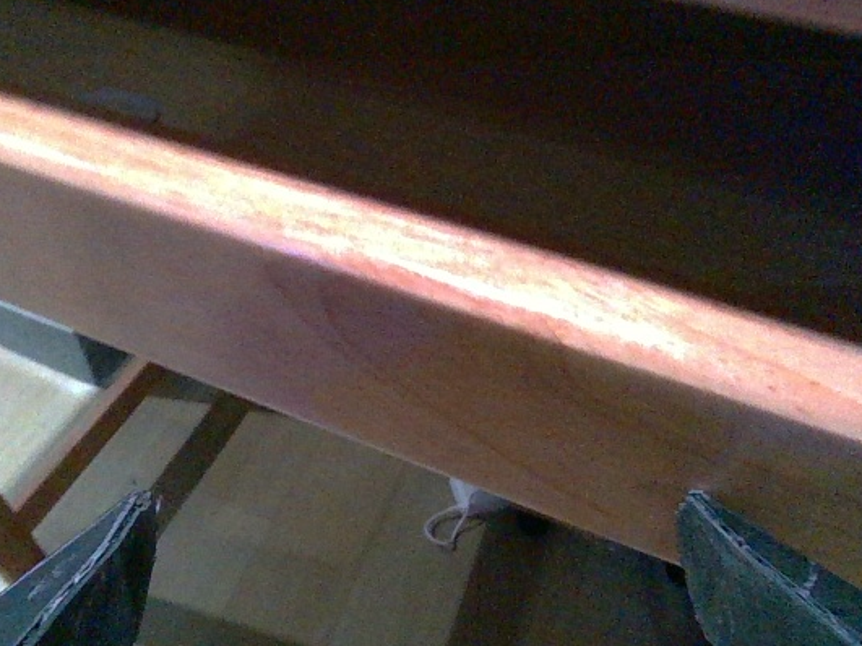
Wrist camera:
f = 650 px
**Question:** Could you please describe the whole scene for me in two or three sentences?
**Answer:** A glossy wooden edge, brightly lit along its top, slopes down from left to right, with a dark area above it. Below it are a dim, light brown floor, some wooden bars on the left and a small pale item with a cord. Two dark, textured gripper fingers show at the bottom left and bottom right corners.

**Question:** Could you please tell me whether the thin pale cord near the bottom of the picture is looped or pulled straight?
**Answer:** The pale cord is looped.

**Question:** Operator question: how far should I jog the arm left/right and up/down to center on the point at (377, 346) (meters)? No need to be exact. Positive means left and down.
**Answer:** [+0.01, -0.02]

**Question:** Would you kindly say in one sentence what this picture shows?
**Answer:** It is a close, grainy view of a reddish-brown wooden beam or edge running diagonally across the frame, with a dim floor visible below it.

